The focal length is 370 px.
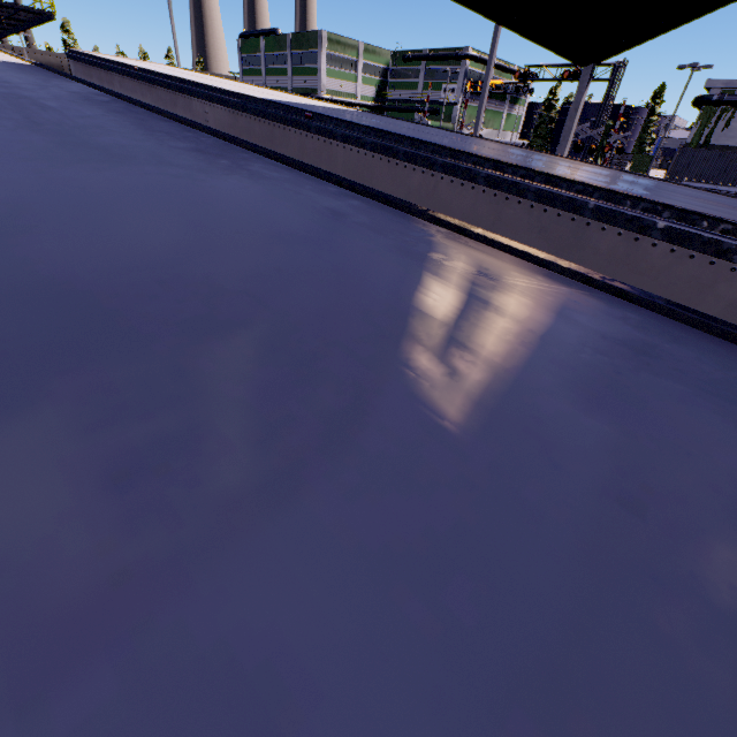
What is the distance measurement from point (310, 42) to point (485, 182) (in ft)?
245

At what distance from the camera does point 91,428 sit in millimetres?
380

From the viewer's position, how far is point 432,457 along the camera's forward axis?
1.38ft

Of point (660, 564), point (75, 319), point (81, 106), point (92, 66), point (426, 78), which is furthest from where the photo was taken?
point (426, 78)

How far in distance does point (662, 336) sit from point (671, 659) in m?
0.69

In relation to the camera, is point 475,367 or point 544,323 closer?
point 475,367

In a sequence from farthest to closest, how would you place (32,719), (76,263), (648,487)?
(76,263), (648,487), (32,719)

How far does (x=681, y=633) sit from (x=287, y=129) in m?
5.90

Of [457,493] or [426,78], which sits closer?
[457,493]

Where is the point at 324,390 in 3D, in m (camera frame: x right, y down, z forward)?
(-0.06, 0.03, 0.48)

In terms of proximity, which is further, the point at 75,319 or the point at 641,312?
the point at 641,312

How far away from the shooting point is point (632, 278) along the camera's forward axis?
2838 mm

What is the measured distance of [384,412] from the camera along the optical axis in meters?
0.47

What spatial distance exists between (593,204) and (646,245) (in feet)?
1.62

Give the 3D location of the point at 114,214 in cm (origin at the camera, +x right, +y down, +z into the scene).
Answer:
(-59, -36, 86)

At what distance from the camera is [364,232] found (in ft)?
3.43

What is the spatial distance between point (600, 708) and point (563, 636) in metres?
0.04

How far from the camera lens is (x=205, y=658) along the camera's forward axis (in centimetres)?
25

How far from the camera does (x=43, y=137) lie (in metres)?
1.36

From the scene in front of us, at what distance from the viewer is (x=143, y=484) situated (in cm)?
34

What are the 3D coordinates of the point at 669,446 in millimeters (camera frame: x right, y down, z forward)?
(408, 105, 499)

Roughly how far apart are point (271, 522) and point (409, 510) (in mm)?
131

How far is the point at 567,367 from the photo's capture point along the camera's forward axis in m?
0.62
